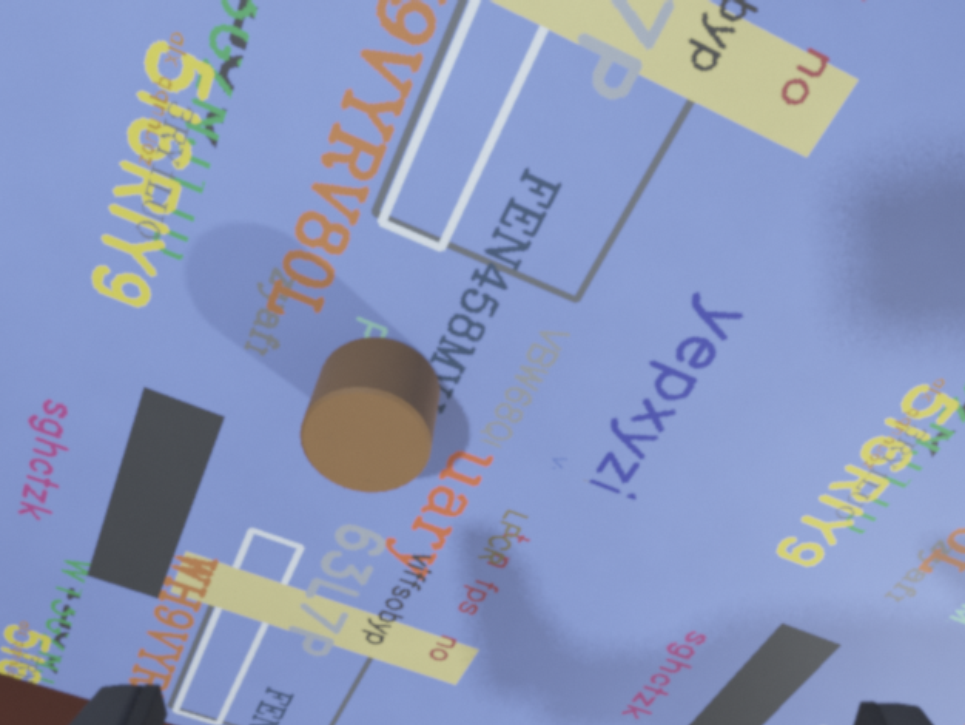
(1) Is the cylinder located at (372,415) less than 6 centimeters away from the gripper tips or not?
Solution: no
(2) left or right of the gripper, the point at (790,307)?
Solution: right
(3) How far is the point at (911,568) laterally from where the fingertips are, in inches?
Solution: 4.9 inches to the right
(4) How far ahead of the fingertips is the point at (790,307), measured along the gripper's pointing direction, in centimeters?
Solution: approximately 12.8 centimeters
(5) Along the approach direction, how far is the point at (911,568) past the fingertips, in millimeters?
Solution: approximately 130 millimeters
